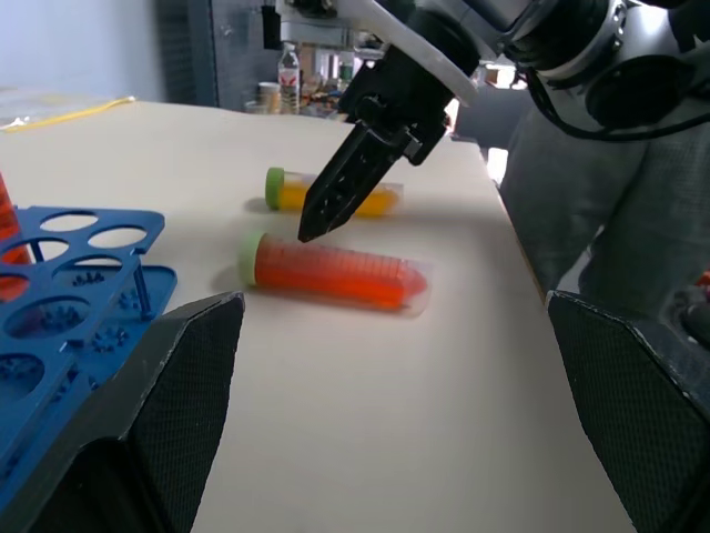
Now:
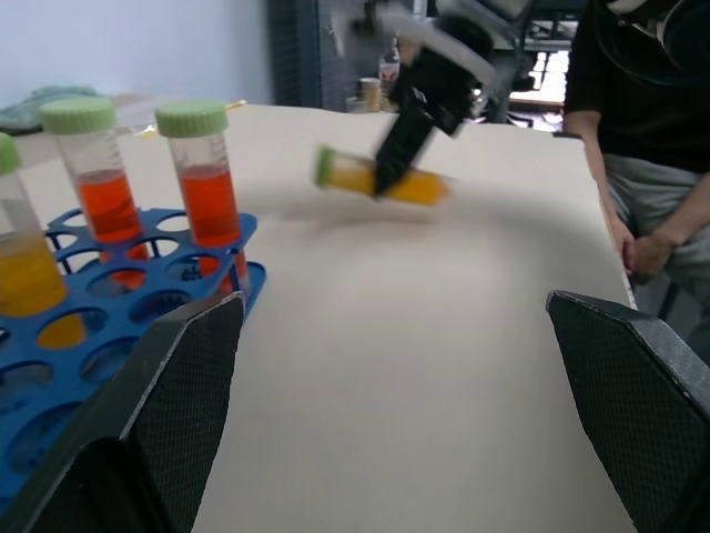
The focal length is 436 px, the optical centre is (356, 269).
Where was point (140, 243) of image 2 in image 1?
[18, 246]
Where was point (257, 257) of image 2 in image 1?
[161, 259]
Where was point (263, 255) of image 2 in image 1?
[167, 257]
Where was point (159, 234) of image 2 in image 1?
[42, 235]
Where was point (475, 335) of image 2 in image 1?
[404, 328]
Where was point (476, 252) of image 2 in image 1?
[395, 247]
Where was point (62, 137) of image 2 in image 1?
out of view
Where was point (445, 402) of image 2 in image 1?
[383, 397]
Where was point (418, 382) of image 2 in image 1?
[354, 379]
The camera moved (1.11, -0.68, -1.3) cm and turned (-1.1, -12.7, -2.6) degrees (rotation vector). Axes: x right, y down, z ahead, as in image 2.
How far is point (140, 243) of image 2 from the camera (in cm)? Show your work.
Match in image 1: (18, 246)
Lens distortion: too large to triangulate
Depth by eye: about 25.0 cm
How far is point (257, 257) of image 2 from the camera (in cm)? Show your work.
Match in image 1: (161, 259)
Lens distortion: small
Without the rotation = (161, 259) rotated by (1.1, 12.7, 2.6) degrees = (269, 245)
Shift in x = 269 - 257 = 12 px
Pixels from centre = 269 - 356 = -87 px
Depth = (focal length * move right - pixels from centre * move ahead) / shift = (436 * 1.11 - (-87) * (-1.3)) / 12 = (483.96 - 113.1) / 12 = 370.86 / 12 = 30.9 cm
